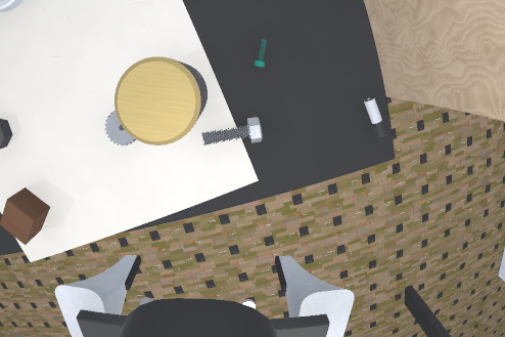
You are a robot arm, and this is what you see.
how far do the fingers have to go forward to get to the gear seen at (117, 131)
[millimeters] approx. 208 mm
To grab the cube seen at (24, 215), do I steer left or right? left
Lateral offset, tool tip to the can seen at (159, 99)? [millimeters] left by 43 mm
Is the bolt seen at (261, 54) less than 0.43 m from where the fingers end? yep
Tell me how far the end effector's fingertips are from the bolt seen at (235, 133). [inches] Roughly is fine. approx. 8 in
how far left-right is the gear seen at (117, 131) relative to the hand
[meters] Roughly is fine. left by 0.12 m
